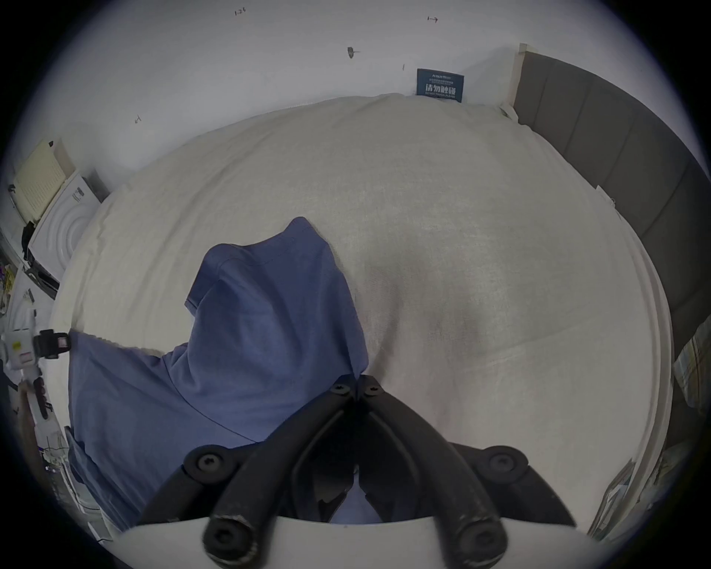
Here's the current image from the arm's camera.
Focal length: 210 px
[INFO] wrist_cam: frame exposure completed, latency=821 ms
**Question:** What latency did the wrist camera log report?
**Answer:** The log reported a latency of 821 ms.

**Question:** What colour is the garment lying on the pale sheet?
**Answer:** Blue

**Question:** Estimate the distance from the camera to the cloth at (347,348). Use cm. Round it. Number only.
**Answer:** 14

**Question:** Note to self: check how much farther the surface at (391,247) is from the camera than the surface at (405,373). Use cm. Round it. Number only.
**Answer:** 5

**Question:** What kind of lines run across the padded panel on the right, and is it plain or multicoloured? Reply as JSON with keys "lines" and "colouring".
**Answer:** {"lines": "seams", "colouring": "plain"}

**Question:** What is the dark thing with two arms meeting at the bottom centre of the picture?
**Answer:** A robot gripper

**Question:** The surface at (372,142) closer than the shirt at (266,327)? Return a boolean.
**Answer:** false

